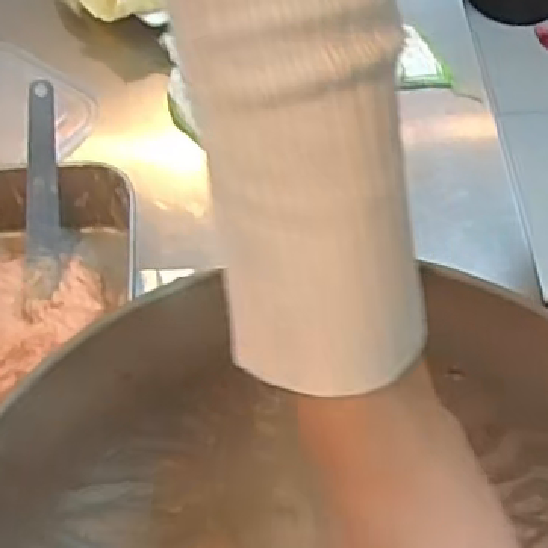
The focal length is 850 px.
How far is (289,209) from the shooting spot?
0.198 metres

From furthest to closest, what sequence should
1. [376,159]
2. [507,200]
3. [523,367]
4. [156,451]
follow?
[507,200] → [156,451] → [523,367] → [376,159]

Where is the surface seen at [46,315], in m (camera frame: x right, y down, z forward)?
(-0.129, 0.022, 0.491)

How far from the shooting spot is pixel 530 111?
159.8cm

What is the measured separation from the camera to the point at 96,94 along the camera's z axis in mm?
649

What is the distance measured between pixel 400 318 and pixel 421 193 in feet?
1.226

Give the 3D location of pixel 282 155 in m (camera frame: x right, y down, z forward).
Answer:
(0.002, -0.028, 0.195)

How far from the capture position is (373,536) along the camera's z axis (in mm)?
218

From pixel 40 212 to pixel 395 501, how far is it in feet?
1.119

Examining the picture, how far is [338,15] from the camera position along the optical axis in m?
0.186

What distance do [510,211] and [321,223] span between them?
0.396 m

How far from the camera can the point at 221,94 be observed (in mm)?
192

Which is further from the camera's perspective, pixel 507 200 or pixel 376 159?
pixel 507 200

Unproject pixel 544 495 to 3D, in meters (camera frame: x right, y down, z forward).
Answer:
(0.118, 0.095, 0.381)

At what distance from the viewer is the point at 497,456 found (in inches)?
15.29

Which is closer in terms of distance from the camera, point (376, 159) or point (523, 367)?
point (376, 159)

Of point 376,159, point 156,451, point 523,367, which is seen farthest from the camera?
point 156,451

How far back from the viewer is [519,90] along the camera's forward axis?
1.614m

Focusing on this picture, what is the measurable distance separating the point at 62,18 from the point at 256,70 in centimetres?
54.4

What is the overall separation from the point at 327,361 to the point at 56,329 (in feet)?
1.026

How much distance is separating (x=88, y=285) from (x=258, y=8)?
1.155 ft

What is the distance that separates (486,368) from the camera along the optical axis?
35.1 centimetres
